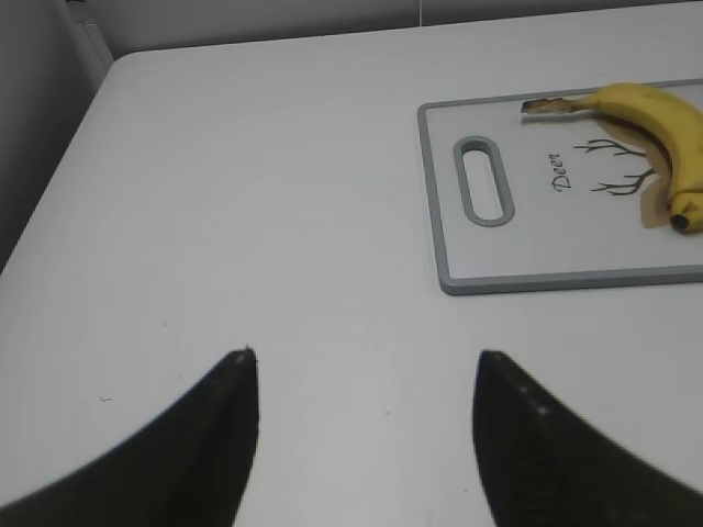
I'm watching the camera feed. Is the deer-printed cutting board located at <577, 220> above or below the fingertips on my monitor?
above

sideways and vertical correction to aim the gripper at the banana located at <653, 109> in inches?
9.8 in to the right; 0.8 in up

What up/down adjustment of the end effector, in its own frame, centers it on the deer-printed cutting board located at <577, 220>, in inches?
2.3 in down

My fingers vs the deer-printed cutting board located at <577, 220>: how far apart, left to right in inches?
6.8 in to the right

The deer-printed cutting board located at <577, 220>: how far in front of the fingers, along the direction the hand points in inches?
12.1 in

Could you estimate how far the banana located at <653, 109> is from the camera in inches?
18.2 in

